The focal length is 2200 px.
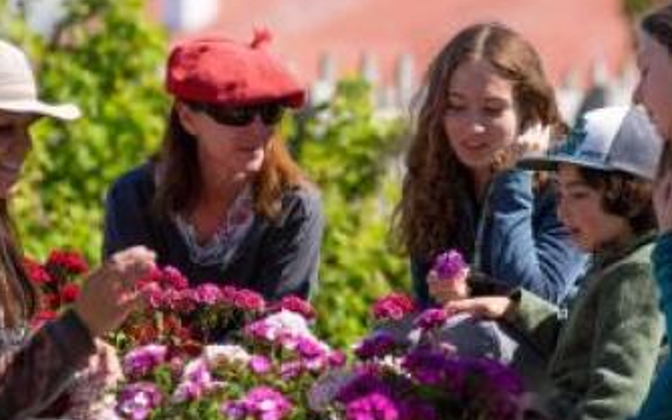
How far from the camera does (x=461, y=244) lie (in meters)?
5.59

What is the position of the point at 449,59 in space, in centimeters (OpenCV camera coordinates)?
(28, -38, 552)

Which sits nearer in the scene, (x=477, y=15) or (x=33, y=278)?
(x=33, y=278)

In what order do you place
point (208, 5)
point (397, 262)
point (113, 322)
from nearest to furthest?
point (113, 322) → point (397, 262) → point (208, 5)

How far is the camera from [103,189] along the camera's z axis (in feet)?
27.3

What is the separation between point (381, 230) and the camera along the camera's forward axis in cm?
824

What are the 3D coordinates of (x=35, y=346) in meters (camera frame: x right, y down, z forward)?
(-0.57, 0.26, 4.20)

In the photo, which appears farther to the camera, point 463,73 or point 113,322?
point 463,73

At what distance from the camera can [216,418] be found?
14.0 ft

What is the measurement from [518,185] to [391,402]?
57.4 inches

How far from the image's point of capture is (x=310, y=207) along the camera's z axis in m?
5.75

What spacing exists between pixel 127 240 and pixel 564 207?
1.52 m

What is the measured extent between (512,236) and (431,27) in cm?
4209

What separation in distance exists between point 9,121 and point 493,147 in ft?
4.87

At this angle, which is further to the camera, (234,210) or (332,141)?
(332,141)

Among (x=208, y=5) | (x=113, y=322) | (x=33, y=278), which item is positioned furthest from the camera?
(x=208, y=5)

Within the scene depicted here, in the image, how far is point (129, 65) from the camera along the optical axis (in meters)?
8.55

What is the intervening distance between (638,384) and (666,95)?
570 millimetres

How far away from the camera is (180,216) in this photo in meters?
5.76

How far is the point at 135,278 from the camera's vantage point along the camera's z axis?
4.10m

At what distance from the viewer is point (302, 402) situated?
14.2ft

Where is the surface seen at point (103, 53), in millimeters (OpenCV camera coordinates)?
(-903, -610, 8557)

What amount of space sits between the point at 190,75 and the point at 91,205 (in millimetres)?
2774
